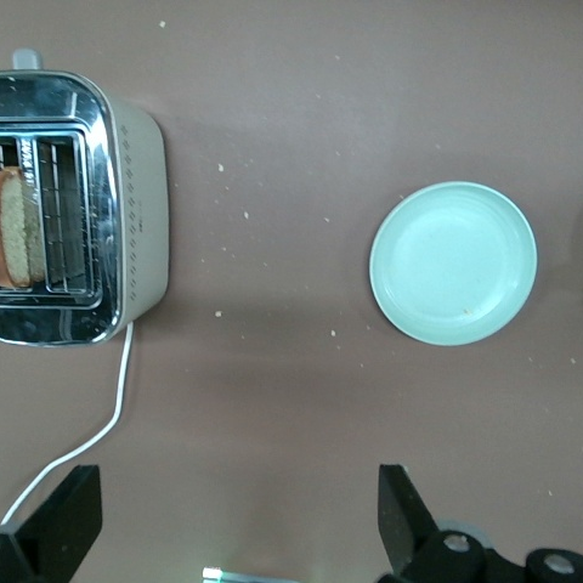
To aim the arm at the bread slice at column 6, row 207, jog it 21.2cm to the left and 11.7cm up.
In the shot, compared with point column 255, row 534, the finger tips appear higher.
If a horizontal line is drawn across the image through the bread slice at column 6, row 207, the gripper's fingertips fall below it.
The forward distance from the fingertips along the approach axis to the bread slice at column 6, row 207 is 23.8cm.
